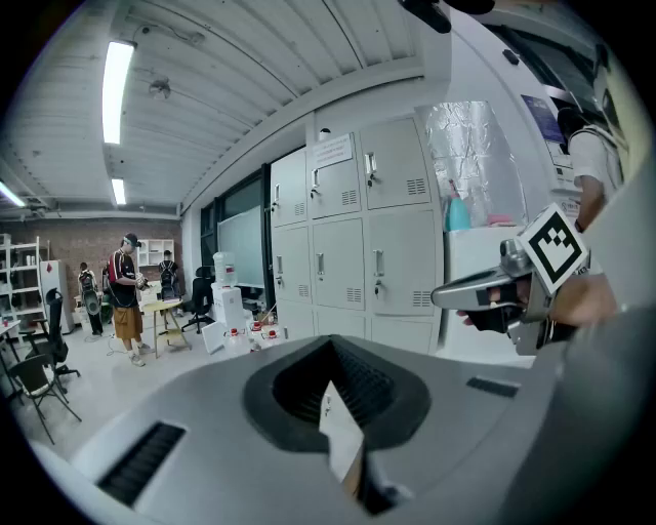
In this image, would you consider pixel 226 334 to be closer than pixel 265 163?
Yes

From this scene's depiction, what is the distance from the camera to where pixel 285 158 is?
0.85 metres

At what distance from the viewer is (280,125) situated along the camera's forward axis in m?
1.39

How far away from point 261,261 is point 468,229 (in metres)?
2.30

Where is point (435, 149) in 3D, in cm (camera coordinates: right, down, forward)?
(48.5, -52.0, 53.6)

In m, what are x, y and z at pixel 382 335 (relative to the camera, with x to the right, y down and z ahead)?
(0.239, 0.333, 0.639)

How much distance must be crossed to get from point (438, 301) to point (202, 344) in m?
2.80

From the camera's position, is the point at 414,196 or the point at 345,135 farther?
the point at 345,135

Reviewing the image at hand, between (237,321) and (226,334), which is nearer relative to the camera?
(226,334)

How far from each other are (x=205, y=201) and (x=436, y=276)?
4.23 metres

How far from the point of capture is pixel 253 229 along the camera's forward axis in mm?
2245

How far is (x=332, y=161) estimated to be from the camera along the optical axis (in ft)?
2.29

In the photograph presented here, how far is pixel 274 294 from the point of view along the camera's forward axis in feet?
6.92

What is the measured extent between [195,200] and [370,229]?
401.1 cm

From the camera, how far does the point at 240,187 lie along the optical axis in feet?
7.99

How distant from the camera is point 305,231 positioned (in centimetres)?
80.5

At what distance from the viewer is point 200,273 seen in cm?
216.4
